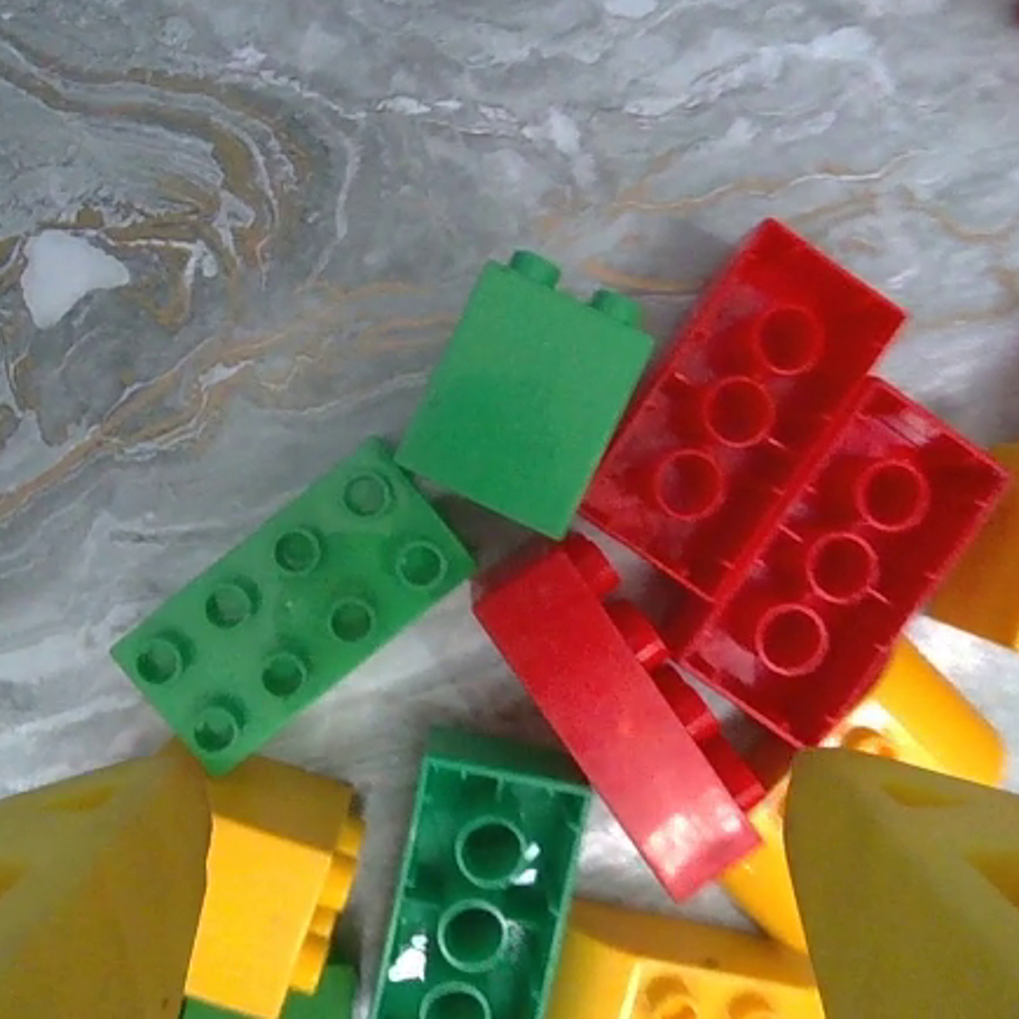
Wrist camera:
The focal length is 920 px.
the green brick @ x=357, y=556 width, estimated (centimetres): 3.1
the green brick @ x=357, y=556 overall length (centimetres): 6.3
depth of the green brick @ x=357, y=556 (centimetres): 16.9
